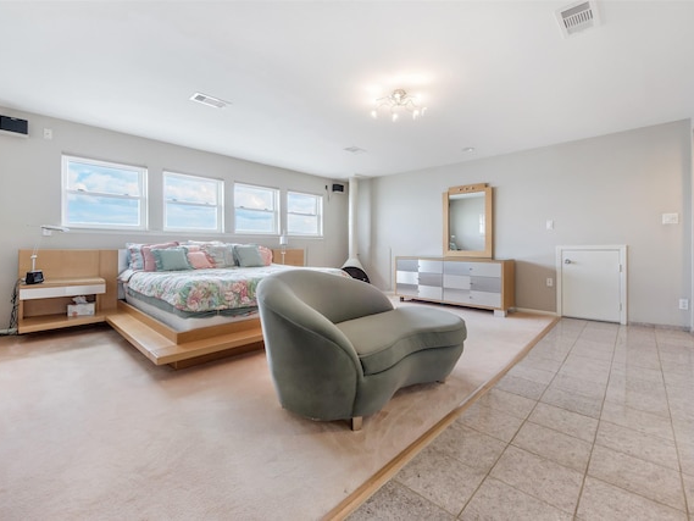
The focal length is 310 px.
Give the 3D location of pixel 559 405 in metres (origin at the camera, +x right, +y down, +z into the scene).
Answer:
(1.37, 0.94, 2.03)

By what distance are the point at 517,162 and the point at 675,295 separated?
2610mm

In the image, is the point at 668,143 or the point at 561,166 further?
the point at 561,166

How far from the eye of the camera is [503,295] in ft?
15.1

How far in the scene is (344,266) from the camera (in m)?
6.49

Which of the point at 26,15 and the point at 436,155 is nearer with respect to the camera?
the point at 26,15

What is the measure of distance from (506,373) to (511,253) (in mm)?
3049

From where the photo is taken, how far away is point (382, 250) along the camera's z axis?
673cm

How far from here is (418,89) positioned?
299 centimetres

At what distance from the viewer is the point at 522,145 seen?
4.67 meters

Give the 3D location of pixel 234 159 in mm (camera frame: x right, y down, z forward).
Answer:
(-1920, -1730, 5258)

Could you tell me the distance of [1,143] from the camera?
133 inches

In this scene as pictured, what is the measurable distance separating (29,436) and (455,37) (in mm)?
3618

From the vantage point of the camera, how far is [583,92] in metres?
3.05

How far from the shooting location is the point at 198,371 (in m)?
2.56

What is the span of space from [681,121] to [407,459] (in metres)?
5.02

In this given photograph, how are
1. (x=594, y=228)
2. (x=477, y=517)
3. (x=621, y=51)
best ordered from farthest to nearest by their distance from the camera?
(x=594, y=228), (x=621, y=51), (x=477, y=517)

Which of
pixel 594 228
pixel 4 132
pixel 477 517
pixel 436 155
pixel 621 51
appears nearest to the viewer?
pixel 477 517

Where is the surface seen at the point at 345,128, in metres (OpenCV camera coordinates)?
(-0.02, -1.69, 3.96)

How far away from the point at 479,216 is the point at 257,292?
459cm

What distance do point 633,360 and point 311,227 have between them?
530 cm

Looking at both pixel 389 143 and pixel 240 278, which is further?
pixel 389 143

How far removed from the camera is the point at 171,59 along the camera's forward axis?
2.49 m
